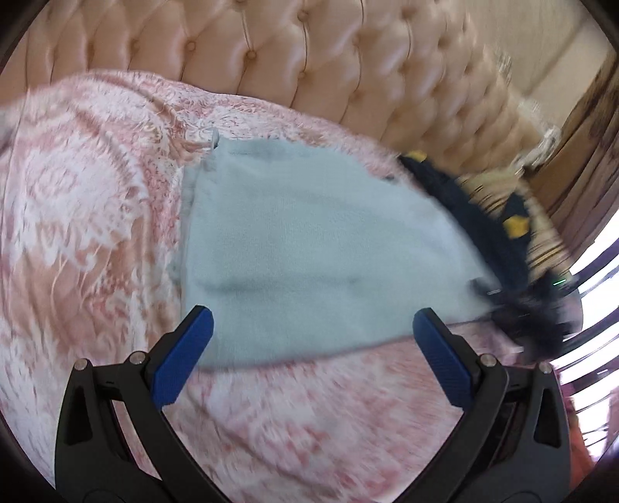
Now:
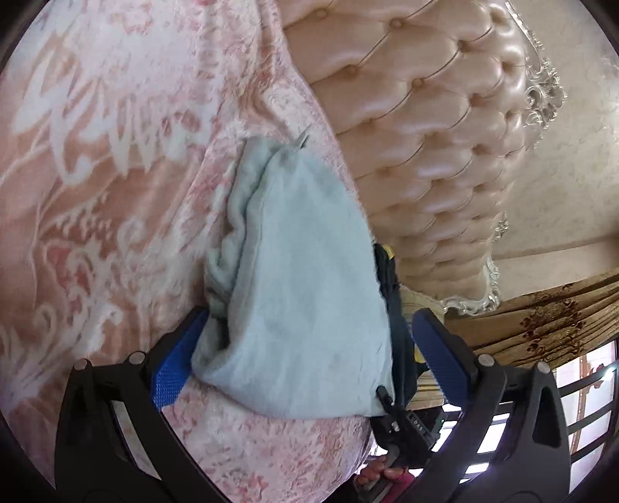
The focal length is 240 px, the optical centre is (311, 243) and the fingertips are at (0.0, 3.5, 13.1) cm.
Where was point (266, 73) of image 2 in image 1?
[177, 124]
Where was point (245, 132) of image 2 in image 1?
[182, 172]
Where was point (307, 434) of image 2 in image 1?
[360, 367]
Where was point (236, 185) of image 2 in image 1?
[182, 211]
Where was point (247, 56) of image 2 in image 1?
[152, 128]
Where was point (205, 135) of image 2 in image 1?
[143, 191]
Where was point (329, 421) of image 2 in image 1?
[395, 345]
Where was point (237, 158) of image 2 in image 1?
[181, 193]
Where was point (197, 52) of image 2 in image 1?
[113, 161]
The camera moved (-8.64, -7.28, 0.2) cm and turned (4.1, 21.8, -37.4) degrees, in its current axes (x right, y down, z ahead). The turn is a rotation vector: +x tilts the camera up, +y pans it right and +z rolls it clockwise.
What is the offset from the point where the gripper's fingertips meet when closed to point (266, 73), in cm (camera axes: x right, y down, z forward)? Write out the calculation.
Same point in image 1: (177, 124)
Lens distortion: significant, but it mostly cancels in the depth
Without the rotation = (177, 124) rotated by (-4.1, -21.8, 37.4) degrees = (172, 18)
Shift in x = 172 - 266 = -94 px
Pixels from centre = 172 - 311 = -139 px
Depth = (focal length · move right - pixels from centre · move ahead) / shift = (240 · (-8.64) - (-139) · 0.2) / (-94) = (-2073.6 - (-27.8)) / (-94) = -2045.8 / (-94) = 21.8 cm
Right of the camera ≈ -5.1 cm
Down from the camera ≈ -19.3 cm
Offset = (right, down, depth) - fingertips = (-5.1, -19.3, 21.8) - (0.0, 3.5, 13.1) = (-5.1, -22.8, 8.7) cm
Would closing now pinch that exact spot? no
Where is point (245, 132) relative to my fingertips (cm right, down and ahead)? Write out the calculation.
Same point in image 1: (182, 172)
Lens distortion: significant, but it mostly cancels in the depth
Without the rotation = (182, 172) rotated by (-4.1, -21.8, 37.4) degrees = (137, 61)
Shift in x = 137 - 245 = -108 px
Pixels from centre = 137 - 311 = -174 px
Depth = (focal length · move right - pixels from centre · move ahead) / shift = (240 · (-8.64) - (-174) · 0.2) / (-108) = (-2073.6 - (-34.8)) / (-108) = -2038.8 / (-108) = 18.9 cm
Right of the camera ≈ -5.9 cm
Down from the camera ≈ -9.8 cm
Offset = (right, down, depth) - fingertips = (-5.9, -9.8, 18.9) - (0.0, 3.5, 13.1) = (-5.9, -13.3, 5.8) cm
Would closing now pinch that exact spot? no
